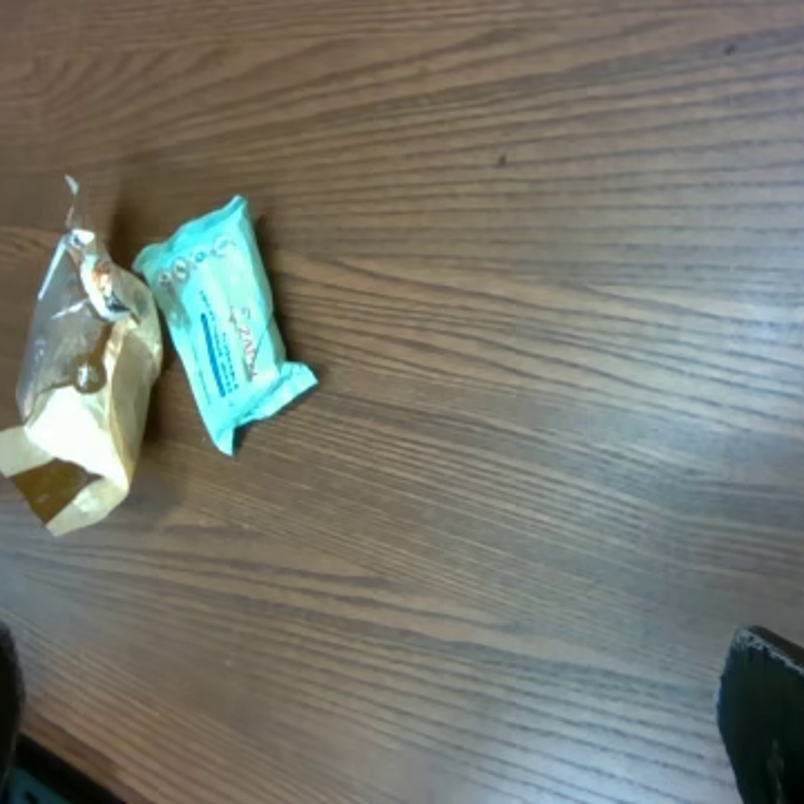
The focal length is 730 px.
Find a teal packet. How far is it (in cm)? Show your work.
Position in the image: (202, 269)
Edge pixels: (186, 224), (270, 414)
Span in pixels = sqrt((270 - 186)^2 + (414 - 224)^2) = 208 px
Real span: about 12.0 cm
Depth = focal length * real span / span in pixels = 730 * 12.0 / 208 = 42.1 cm
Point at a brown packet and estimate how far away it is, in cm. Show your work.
Position in the image: (68, 456)
Edge pixels: (27, 345), (150, 384)
Span in pixels = sqrt((150 - 27)^2 + (384 - 345)^2) = 129 px
Real span: about 7.1 cm
Depth = focal length * real span / span in pixels = 730 * 7.1 / 129 = 40.2 cm
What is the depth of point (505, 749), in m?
0.35
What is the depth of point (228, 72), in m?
0.44
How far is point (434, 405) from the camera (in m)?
0.37
